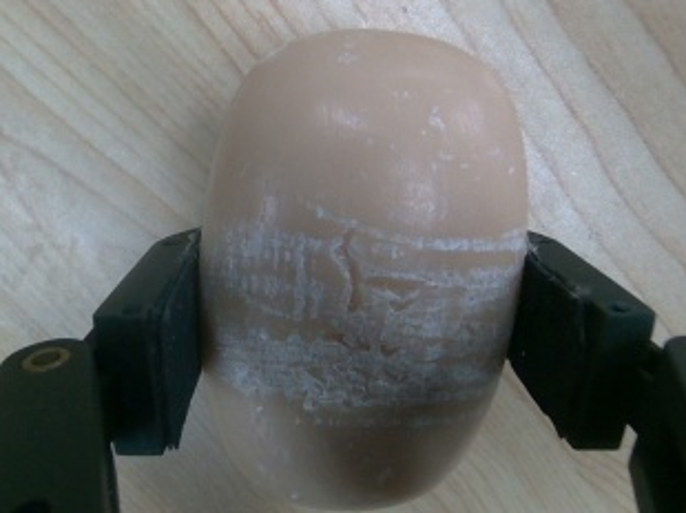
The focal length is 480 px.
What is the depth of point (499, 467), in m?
0.119
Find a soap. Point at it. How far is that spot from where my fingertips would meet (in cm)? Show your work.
Where the fingertips would meet: at (362, 275), depth: about 11.2 cm
Soap: at (366, 222), depth: about 6.7 cm
Forward = object depth - fingertip depth = 6.7 - 11.2 = -4.5 cm
Right of the fingertips: about -0.3 cm
Down from the fingertips: about -1.0 cm
Total distance = sqrt(forward^2 + right^2 + down^2) = sqrt((-4.5)^2 + (-0.3)^2 + (-1.0)^2) = 4.6 cm
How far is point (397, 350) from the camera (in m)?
0.072
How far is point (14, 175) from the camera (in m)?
0.098
